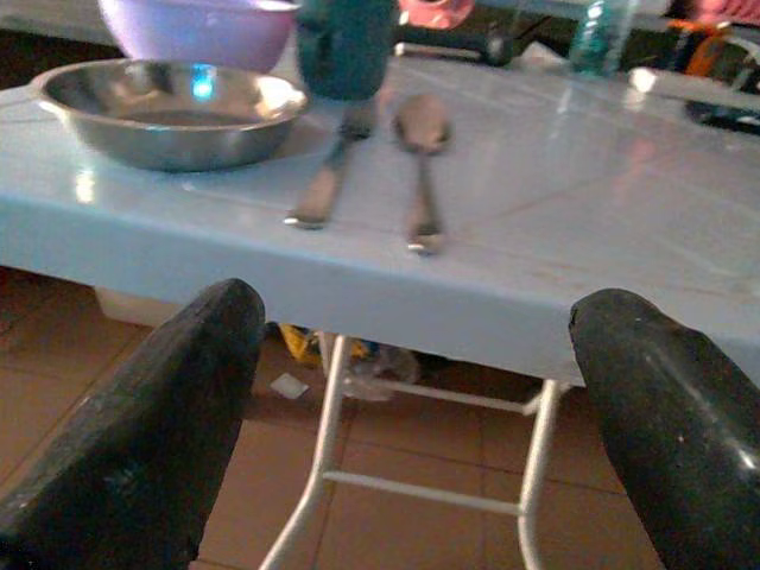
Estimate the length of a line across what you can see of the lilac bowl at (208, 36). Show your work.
Physical span ~ 12.0 cm
Opposite edges: (114, 36), (287, 36)
Span in the image = 287 - 114 = 173 px
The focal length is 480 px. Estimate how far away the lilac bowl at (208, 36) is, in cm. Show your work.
Distance from the camera = focal length * physical span / span in the image = 480 * 12.0 / 173 = 33.3 cm
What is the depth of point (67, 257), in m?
0.202
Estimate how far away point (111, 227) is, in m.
0.192
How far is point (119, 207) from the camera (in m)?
0.192
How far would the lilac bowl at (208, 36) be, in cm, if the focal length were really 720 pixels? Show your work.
Distance from the camera = focal length * physical span / span in the image = 720 * 12.0 / 173 = 49.9 cm
